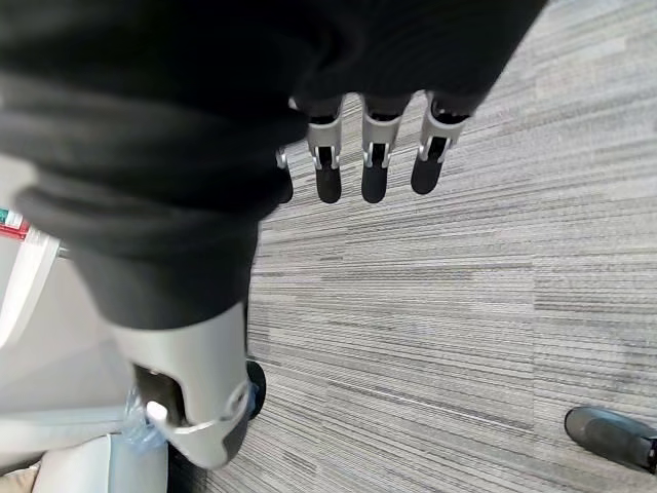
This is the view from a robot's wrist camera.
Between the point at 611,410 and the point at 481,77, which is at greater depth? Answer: The point at 611,410.
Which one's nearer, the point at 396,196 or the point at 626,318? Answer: The point at 626,318.
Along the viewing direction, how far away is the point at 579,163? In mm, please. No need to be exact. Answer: Roughly 525 millimeters.
